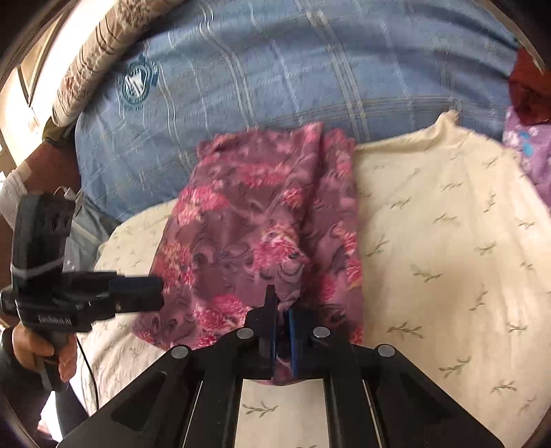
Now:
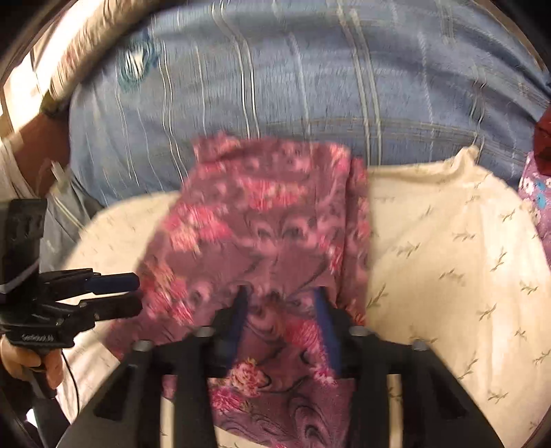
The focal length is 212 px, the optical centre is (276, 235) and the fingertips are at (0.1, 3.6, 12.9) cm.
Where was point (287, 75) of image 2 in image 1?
[275, 77]
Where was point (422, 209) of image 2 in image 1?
[410, 171]
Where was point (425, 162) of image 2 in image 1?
[409, 132]
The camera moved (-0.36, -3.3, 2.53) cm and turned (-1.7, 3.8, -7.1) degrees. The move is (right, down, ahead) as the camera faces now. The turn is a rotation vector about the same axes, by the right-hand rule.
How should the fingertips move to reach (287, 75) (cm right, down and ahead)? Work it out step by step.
Match in image 1: (275, 77)
Lens distortion: too large to triangulate
Estimated depth ≈ 21.5 cm
Right of the camera ≈ 1.4 cm
Down from the camera ≈ -20.6 cm
From the fingertips = (right, down, depth) - fingertips = (1.4, -20.6, 21.5) - (0.1, 3.6, 12.9) = (1.3, -24.2, 8.6) cm
Would the fingertips close on that exact spot? no
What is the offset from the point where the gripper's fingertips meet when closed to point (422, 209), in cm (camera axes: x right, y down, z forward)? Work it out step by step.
Match in image 1: (410, 171)
Lens distortion: too large to triangulate
Estimated depth ≈ 17.5 cm
Right of the camera ≈ 14.6 cm
Down from the camera ≈ -2.6 cm
From the fingertips = (right, down, depth) - fingertips = (14.6, -2.6, 17.5) - (0.1, 3.6, 12.9) = (14.5, -6.2, 4.6) cm
Would the fingertips close on that exact spot? no
